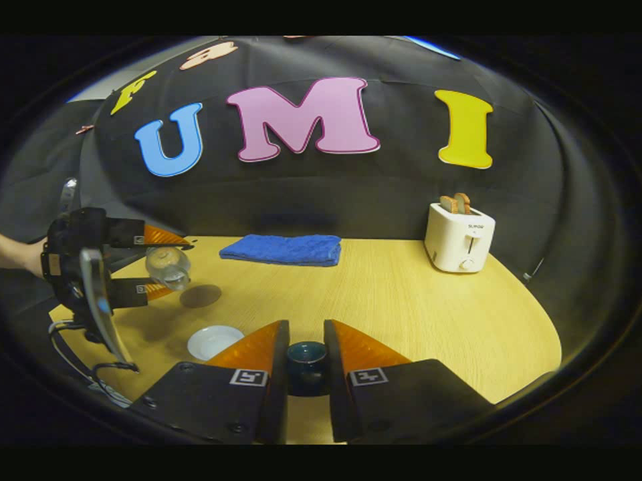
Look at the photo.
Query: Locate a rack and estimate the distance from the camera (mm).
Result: No rack visible
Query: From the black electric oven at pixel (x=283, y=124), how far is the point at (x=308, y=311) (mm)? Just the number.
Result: No black electric oven in view
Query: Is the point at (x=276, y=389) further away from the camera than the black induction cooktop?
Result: Not visible
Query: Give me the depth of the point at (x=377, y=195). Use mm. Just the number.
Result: 528
